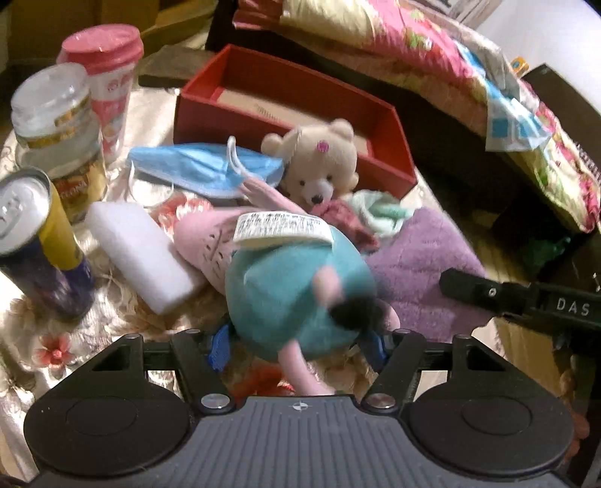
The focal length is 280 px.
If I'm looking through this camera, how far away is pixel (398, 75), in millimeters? Depth: 494mm.
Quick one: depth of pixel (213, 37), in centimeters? Pixel (213, 37) sits about 42.0cm away.
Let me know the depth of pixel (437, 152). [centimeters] It's 66.5cm away.
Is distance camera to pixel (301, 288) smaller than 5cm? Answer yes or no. no
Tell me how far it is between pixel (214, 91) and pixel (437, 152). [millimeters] Somewhere around 595mm.
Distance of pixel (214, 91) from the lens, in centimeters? Around 34.6cm.
